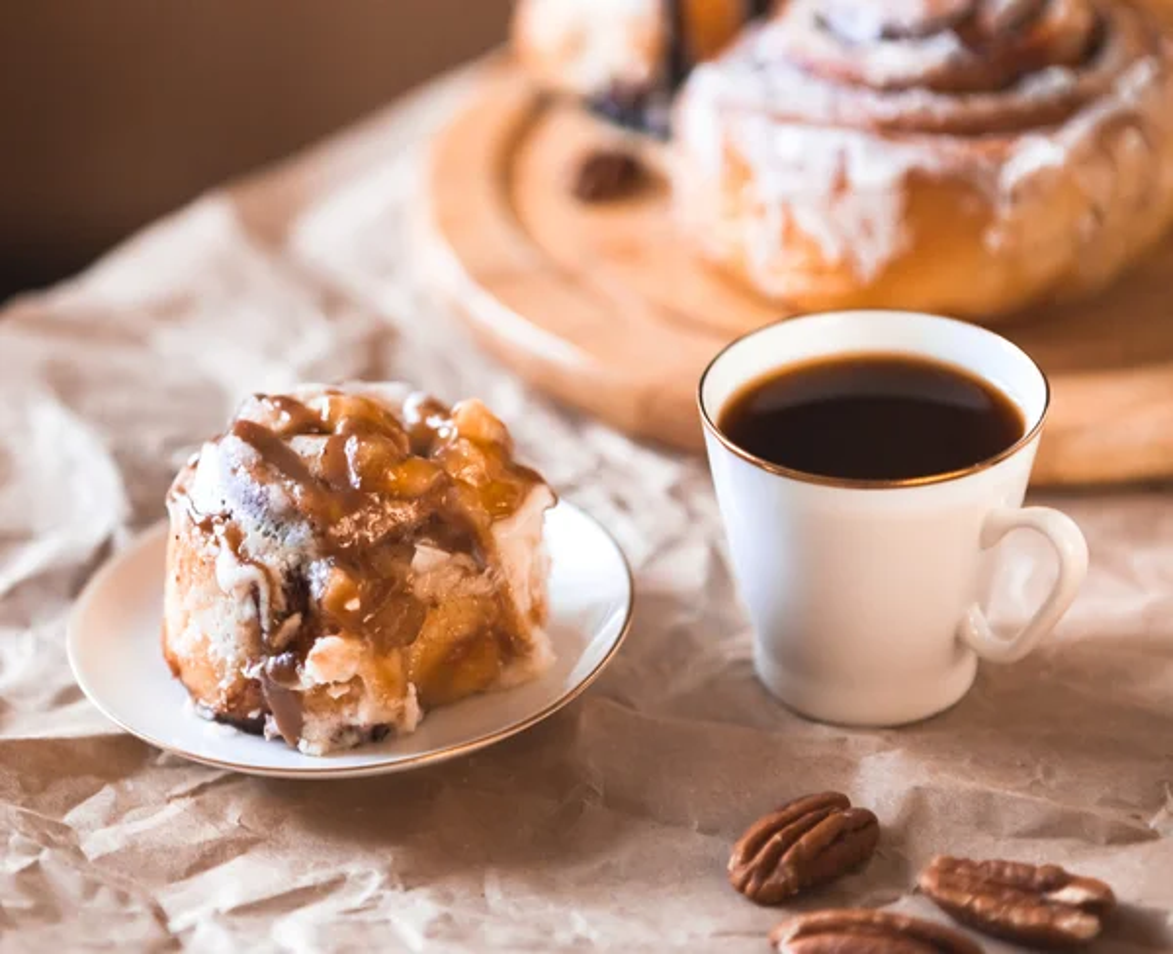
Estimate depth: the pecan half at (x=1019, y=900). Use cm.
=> 39.7
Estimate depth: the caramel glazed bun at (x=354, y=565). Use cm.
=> 42.0
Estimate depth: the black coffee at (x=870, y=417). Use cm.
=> 45.0
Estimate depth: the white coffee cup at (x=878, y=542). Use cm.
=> 42.6
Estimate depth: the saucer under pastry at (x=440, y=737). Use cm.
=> 42.7
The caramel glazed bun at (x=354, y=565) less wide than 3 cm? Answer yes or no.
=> No.
